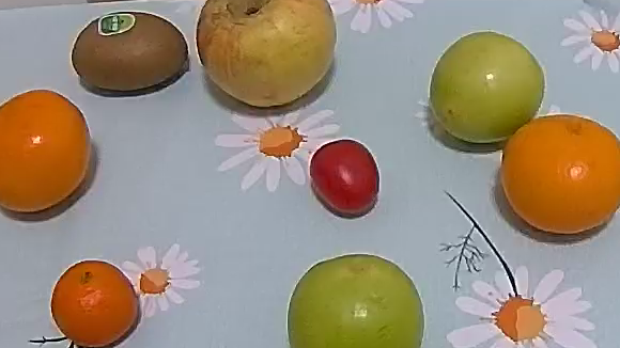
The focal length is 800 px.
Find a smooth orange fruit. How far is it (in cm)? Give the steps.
Pixel: (568, 165)
Edge pixels: (566, 115), (566, 234)
Apparent size = 234 - 115 = 119 px
Physical size ~ 5.4 cm
Distance = focal length * physical size / apparent size = 800 * 5.4 / 119 = 36.3 cm
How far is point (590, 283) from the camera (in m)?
0.351
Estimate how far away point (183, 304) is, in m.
0.339
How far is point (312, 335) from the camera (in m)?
0.291
